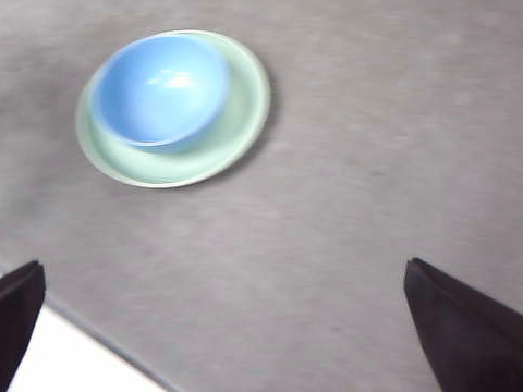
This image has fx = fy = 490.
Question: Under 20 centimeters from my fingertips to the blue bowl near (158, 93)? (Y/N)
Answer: N.

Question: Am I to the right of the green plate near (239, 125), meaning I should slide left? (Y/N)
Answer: N.

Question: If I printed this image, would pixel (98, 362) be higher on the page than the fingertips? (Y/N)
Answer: N.

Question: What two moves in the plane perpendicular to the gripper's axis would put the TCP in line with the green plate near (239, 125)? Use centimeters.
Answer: The gripper should go 1.5 centimeters right and 7.9 centimeters down.

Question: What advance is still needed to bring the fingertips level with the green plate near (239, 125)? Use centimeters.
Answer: It's 37.6 centimeters.

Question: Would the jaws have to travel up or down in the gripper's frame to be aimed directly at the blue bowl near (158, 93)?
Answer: For pointing at the blue bowl near (158, 93), the required vertical shift in the tool frame is down.

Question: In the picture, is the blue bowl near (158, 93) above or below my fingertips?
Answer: The blue bowl near (158, 93) appears above the fingertips in the picture.

